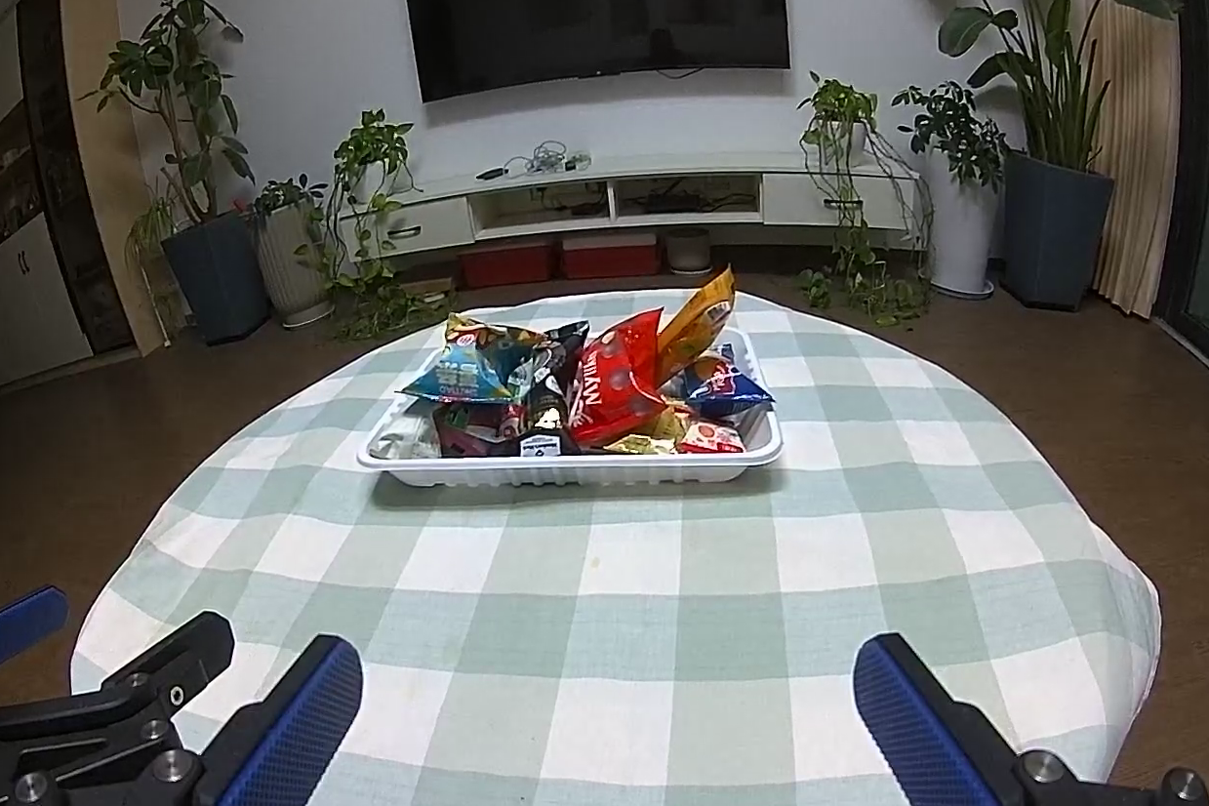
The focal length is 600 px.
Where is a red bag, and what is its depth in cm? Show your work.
Location: (620, 392)
Endpoints: (574, 382), (659, 377)
Size in pixels = sqrt((659 - 574)**2 + (382 - 377)**2) = 85 px
Actual size ~ 5.6 cm
Distance from the camera = focal length * actual size / size in pixels = 600 * 5.6 / 85 = 39.5 cm
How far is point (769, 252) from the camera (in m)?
2.036
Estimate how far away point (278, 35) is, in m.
1.632
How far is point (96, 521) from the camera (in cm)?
122.9
